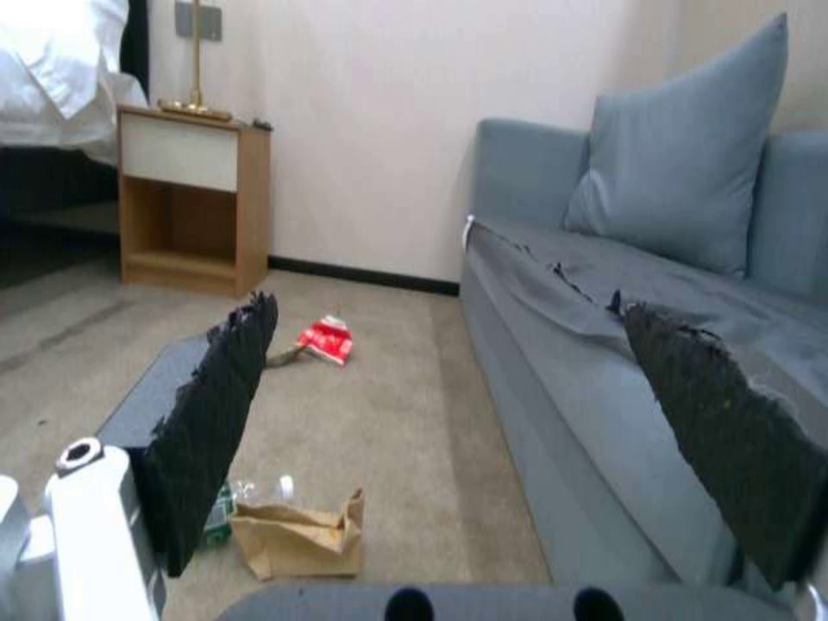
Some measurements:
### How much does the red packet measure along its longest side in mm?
138mm.

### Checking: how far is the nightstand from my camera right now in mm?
1348mm.

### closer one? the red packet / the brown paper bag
The brown paper bag.

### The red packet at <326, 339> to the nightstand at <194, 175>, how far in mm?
639mm.

